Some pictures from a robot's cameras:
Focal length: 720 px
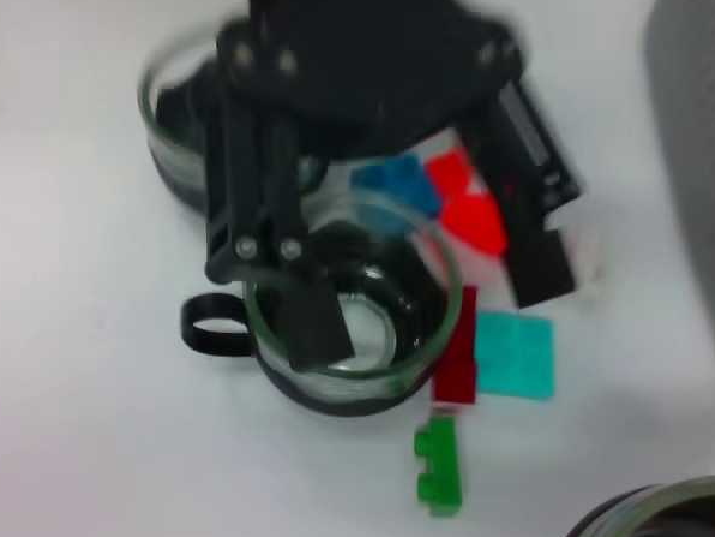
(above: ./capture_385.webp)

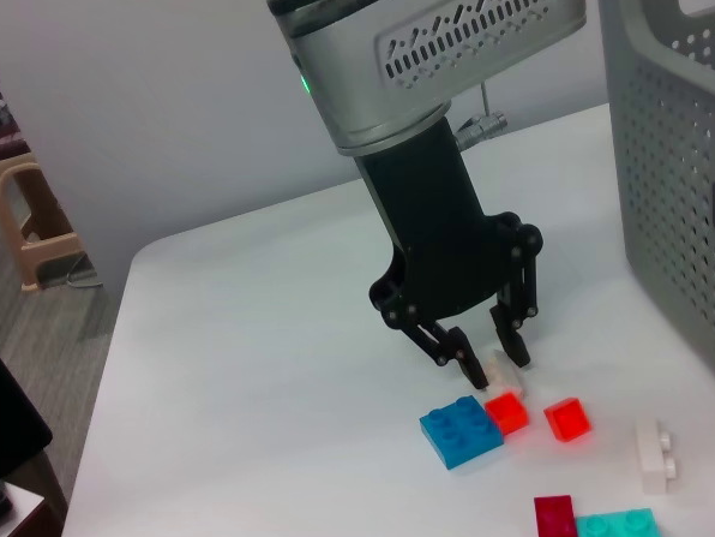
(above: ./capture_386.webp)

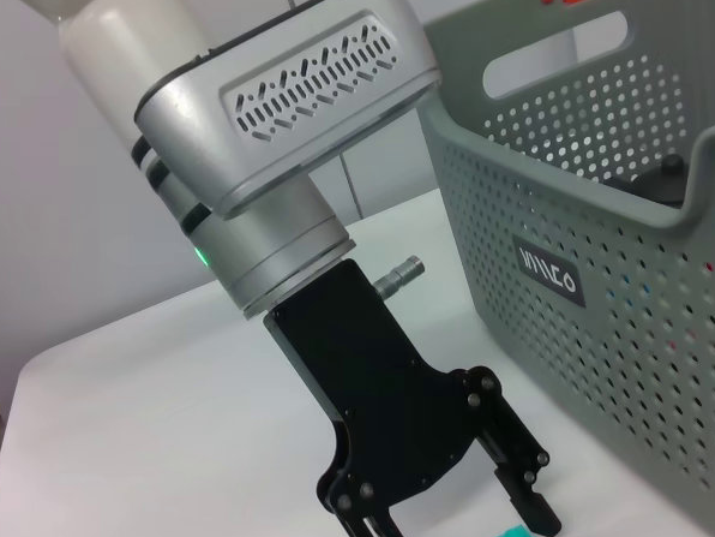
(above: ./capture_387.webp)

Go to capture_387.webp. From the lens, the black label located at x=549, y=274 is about thirty-three centimetres away.
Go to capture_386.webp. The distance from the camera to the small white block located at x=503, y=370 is forty centimetres.
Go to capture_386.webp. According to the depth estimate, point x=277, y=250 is fifty-nine centimetres from the camera.
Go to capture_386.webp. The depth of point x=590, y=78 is sixty-seven centimetres.
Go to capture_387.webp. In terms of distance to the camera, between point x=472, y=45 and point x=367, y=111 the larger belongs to point x=472, y=45.
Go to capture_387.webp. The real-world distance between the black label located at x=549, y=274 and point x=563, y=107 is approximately twenty-one centimetres.
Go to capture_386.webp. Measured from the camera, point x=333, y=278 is fifty-four centimetres away.
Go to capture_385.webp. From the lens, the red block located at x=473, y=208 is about thirty-two centimetres away.
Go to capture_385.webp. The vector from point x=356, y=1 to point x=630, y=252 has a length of twenty-one centimetres.
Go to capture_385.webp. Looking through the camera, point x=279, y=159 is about seventeen centimetres away.
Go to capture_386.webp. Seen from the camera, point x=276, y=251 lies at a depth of fifty-nine centimetres.
